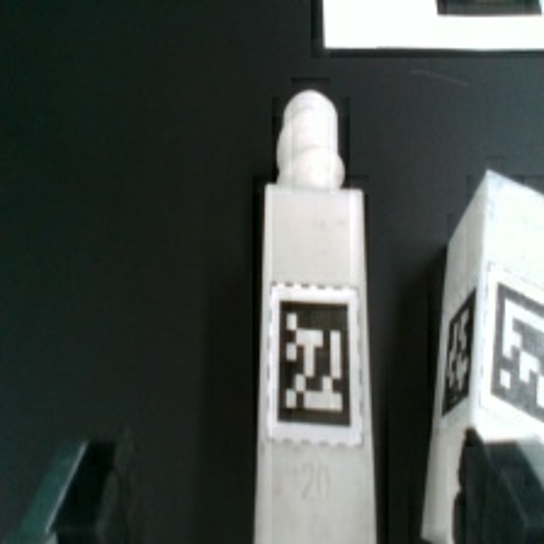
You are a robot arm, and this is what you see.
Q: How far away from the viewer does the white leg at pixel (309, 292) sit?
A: Around 4.4in.
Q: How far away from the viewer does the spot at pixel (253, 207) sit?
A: Around 6.0in.
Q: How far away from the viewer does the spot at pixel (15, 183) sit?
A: Around 6.1in.
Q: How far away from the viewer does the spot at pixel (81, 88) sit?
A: Around 6.5in.
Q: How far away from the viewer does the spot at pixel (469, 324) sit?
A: Around 4.6in.
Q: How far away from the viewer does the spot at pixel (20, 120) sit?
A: Around 6.4in.
